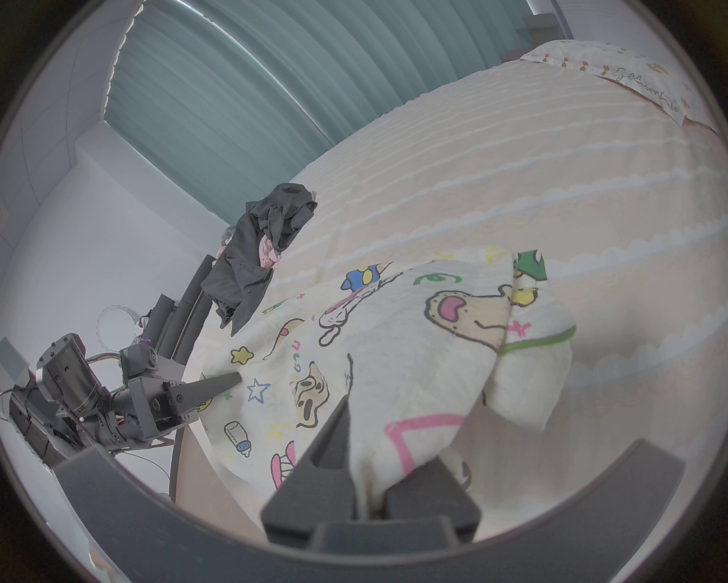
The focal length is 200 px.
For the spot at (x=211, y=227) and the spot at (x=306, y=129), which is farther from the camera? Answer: Probably the spot at (x=211, y=227).
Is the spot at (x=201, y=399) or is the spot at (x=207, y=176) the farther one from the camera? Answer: The spot at (x=207, y=176).
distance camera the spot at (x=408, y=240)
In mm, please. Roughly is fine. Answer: It's 215 mm away.
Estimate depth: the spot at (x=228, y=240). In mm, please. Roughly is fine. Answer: Approximately 546 mm.
